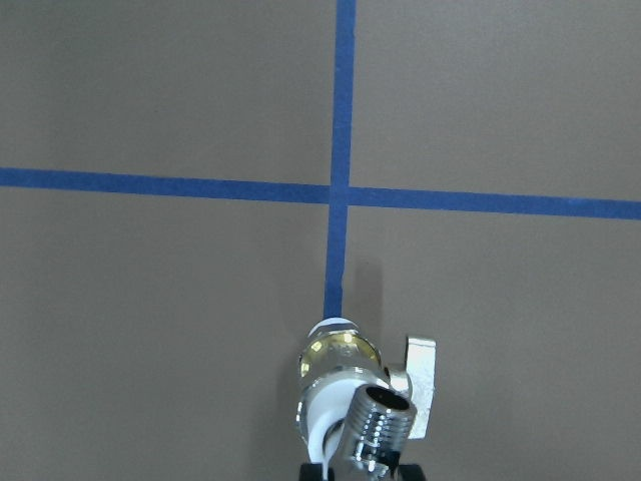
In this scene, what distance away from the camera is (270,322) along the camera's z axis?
0.25 meters

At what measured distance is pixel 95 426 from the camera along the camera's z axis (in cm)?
25.9

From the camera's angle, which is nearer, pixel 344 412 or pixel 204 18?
pixel 344 412

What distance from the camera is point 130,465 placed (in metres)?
0.26

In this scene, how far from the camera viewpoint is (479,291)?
0.25m

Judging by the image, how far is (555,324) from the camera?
25.2 cm

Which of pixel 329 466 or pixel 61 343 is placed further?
pixel 61 343

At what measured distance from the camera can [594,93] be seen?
0.792 ft

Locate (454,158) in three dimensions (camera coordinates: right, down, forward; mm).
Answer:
(71, -43, 245)

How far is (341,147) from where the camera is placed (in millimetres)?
245

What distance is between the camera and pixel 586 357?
253 mm

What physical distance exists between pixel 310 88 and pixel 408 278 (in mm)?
113

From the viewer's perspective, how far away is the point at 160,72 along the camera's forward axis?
24.3 cm

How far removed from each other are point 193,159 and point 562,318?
21.6cm

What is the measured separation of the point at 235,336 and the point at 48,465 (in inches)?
5.16

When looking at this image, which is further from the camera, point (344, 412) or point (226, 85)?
point (226, 85)

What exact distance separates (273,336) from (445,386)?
98mm

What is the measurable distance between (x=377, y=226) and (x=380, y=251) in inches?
0.51

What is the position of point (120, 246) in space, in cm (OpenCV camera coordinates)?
(-10.7, 0.3, 25.1)

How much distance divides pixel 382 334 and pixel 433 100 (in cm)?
12.7

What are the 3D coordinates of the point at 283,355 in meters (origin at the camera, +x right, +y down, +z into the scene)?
(-0.019, 0.063, 0.255)
